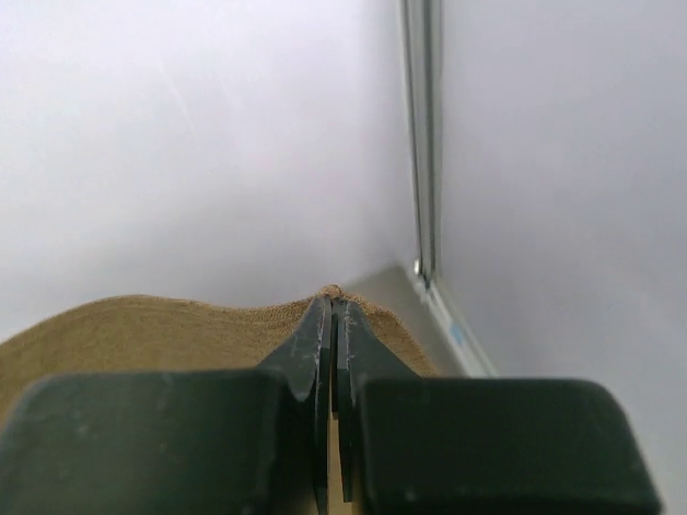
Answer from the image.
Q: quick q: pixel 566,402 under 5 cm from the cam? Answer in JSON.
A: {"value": true}
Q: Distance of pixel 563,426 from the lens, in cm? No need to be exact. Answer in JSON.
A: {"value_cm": 3}
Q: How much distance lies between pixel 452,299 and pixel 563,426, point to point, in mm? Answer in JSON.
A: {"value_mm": 715}
